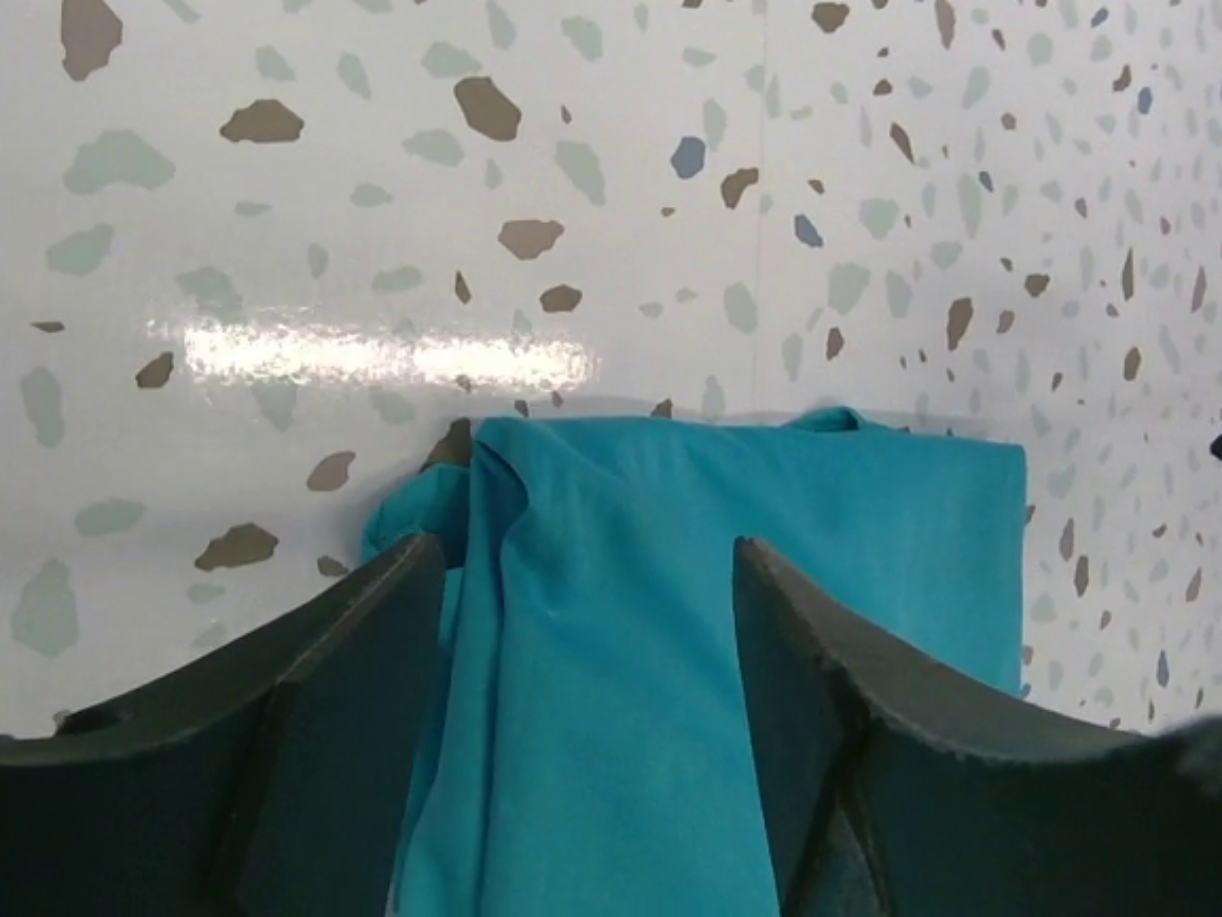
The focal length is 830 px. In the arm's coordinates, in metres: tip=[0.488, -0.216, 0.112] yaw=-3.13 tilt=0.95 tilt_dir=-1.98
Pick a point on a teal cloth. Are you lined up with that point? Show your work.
Teal cloth: at (585, 784)
Where the gripper would land if it went straight down: (435, 504)
Error right in the image ≈ 0.037 m
Error up in the image ≈ -0.077 m
Image right, in the arm's axes = (cos(yaw), sin(yaw)) = (cos(-3.13), sin(-3.13)) = (-1.000, -0.012)
Image up, in the arm's axes = (-sin(yaw), cos(yaw)) = (0.012, -1.000)
Move = error right × image right + error up × image up = 0.037 × (-1.000, -0.012) + (-0.077) × (0.012, -1.000) = (-0.038, 0.077) m
Target = tip + move = (0.488, -0.216) + (-0.038, 0.077) = (0.450, -0.139) m
Length of the move = √((-0.038)² + 0.077²) = 0.086 m
Lined up (within 0.02 m)? 0.086 ≥ 0.02, so no
